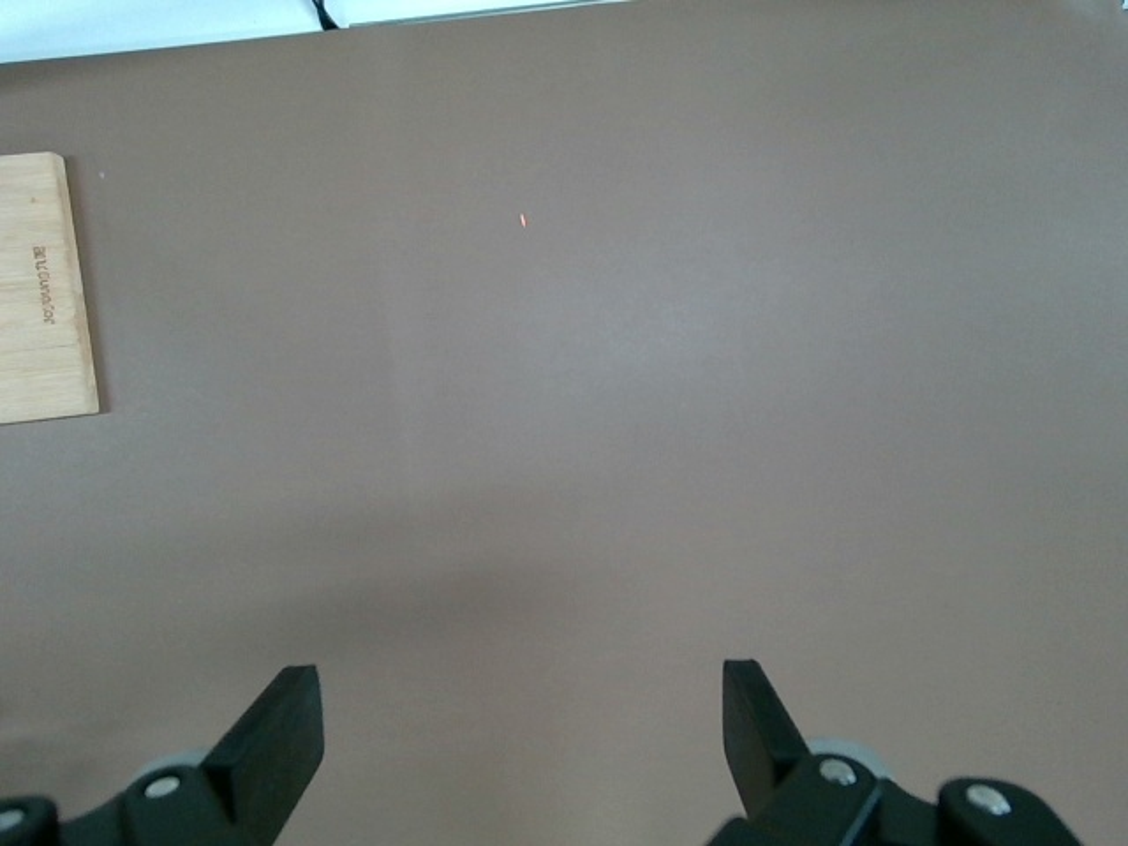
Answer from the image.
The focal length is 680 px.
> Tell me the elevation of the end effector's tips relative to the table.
485 millimeters
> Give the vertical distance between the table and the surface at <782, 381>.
0 millimeters
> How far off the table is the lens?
647 millimeters
